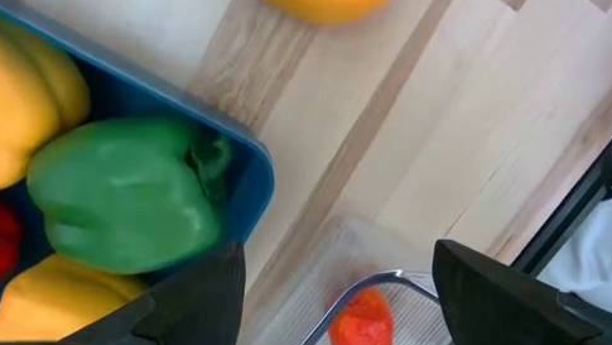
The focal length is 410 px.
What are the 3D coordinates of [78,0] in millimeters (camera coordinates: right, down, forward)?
(-115, -87, 208)

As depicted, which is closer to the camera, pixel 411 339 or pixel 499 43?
pixel 499 43

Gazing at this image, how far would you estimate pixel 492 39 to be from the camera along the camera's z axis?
9.08 inches

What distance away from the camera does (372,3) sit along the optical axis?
0.603 ft

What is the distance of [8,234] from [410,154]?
22.7cm

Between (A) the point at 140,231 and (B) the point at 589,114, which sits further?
(B) the point at 589,114

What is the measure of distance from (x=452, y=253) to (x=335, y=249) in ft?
0.56

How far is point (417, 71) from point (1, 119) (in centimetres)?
19.9

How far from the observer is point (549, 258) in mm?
277

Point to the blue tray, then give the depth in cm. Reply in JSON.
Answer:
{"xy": [254, 192], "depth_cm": 18.7}

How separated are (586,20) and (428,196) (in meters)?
0.13

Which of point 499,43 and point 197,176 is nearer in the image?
point 197,176

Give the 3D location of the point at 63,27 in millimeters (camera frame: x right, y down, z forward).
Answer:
(-122, -73, 207)

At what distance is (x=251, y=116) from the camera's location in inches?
9.14

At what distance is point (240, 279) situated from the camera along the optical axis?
0.10 m

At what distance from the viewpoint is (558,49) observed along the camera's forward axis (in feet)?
0.77

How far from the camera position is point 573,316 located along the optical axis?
0.211 feet

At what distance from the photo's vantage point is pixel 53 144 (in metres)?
0.17
